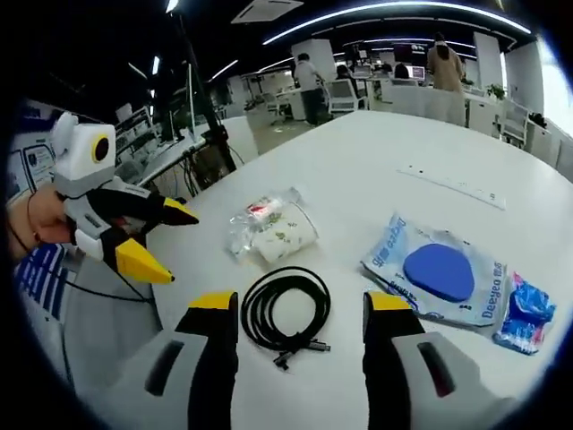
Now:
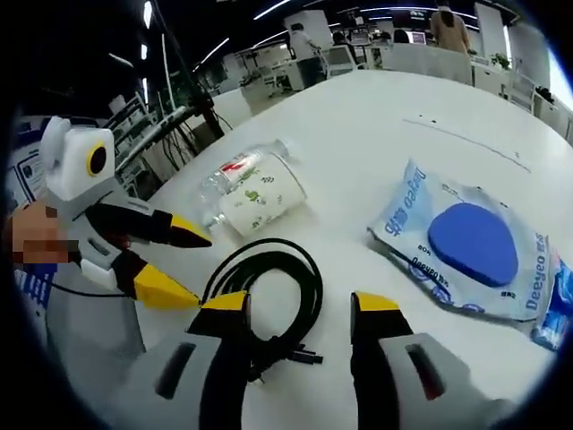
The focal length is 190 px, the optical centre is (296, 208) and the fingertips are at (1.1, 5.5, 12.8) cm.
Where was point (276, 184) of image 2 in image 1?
[298, 228]
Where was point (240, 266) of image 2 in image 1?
[267, 286]
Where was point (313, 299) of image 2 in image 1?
[324, 309]
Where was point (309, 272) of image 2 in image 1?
[320, 291]
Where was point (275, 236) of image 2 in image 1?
[294, 265]
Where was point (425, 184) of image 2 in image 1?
[405, 230]
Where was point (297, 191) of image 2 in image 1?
[312, 233]
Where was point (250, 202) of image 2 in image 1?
[278, 240]
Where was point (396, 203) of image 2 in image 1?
[381, 244]
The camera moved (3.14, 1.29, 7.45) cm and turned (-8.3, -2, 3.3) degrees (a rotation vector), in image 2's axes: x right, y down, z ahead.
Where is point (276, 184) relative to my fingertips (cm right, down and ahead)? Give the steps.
Same point in image 1: (298, 228)
Lens distortion: small
With the camera's turn undone = (298, 228) rotated by (8.3, 2, -3.3) degrees = (305, 200)
Disparity in x = 305 − 276 = 29 px
Pixels from centre = 305 − 296 = 9 px
Depth = (focal length × move right − pixels from centre × move ahead) / disparity = (190 × 3.14 − 9 × 7.45) / 29 = (596.6 − 67.05) / 29 = 529.55 / 29 = 18.3 cm
Right of the camera = (x − centre x) × depth / focal length = (276 − 296) × 18.3 / 190 = -1.9 cm
Down from the camera = (y − centre y) × depth / focal length = (184 − 208) × 18.3 / 190 = -2.3 cm
From the fingertips = (right, down, depth) − fingertips = (-1.9, -2.3, 18.3) − (1.1, 5.5, 12.8) = (-3.0, -7.8, 5.5) cm
If I closed now, would that point be between the fingertips? no
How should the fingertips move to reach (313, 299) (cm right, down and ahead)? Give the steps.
Same point in image 1: (324, 309)
Lens distortion: too large to triangulate
Depth by eye ≈ 13.6 cm
Right of the camera ≈ 1.4 cm
Down from the camera ≈ 7.1 cm
From the fingertips = (right, down, depth) − fingertips = (1.4, 7.1, 13.6) − (1.1, 5.5, 12.8) = (0.3, 1.6, 0.8) cm
If I closed now, would that point be between the fingertips? maybe
